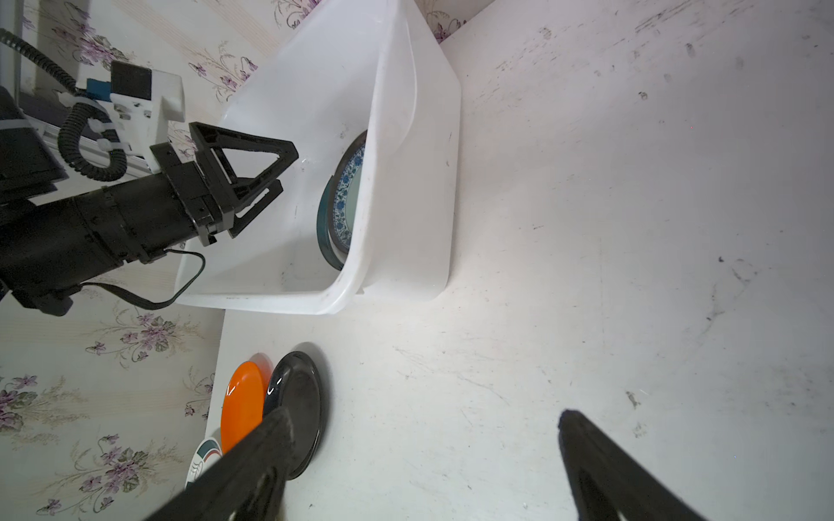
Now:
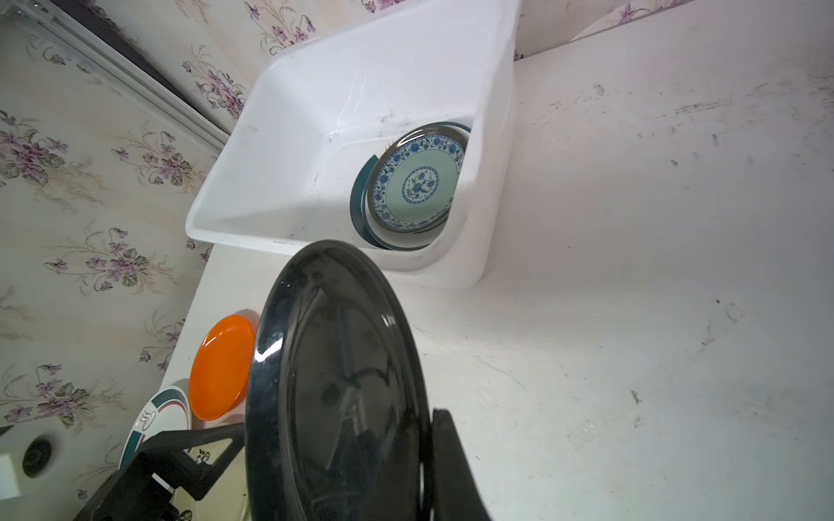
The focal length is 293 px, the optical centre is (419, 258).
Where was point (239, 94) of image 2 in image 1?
hidden
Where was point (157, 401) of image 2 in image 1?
[201, 452]
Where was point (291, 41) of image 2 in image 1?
[240, 85]
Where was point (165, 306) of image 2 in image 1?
[198, 361]
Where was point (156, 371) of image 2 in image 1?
[201, 422]
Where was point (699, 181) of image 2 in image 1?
[677, 109]
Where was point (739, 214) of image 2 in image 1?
[734, 139]
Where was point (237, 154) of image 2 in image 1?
hidden
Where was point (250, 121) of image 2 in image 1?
hidden
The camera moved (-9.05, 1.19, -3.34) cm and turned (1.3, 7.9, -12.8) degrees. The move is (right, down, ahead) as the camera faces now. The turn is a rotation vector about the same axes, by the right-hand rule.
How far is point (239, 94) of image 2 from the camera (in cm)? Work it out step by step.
Match in image 1: hidden, so can't triangulate
Depth by eye ≈ 64.0 cm
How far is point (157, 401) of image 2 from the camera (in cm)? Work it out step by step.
Match in image 1: (201, 452)
Lens distortion: small, but non-square pixels can throw off triangulation
Depth by eye ≈ 51.8 cm
